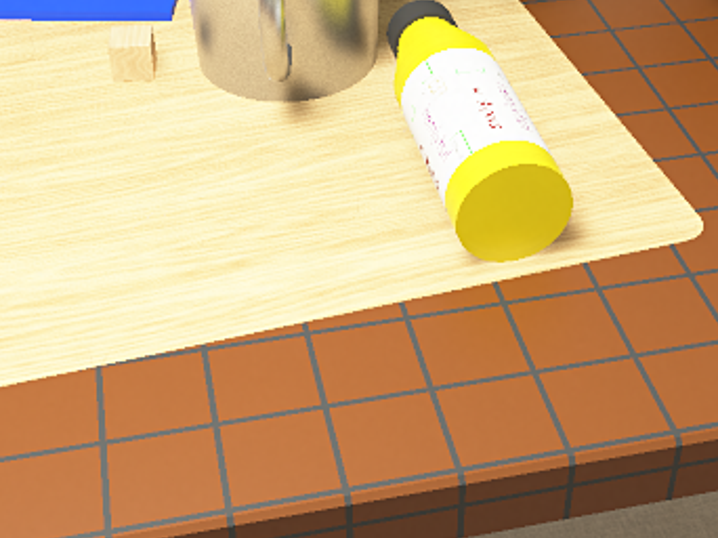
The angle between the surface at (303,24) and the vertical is 2 degrees.
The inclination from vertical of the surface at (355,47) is 2 degrees.
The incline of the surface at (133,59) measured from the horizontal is 90 degrees.
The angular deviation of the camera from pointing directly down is 50 degrees.
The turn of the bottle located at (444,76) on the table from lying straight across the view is 78 degrees.
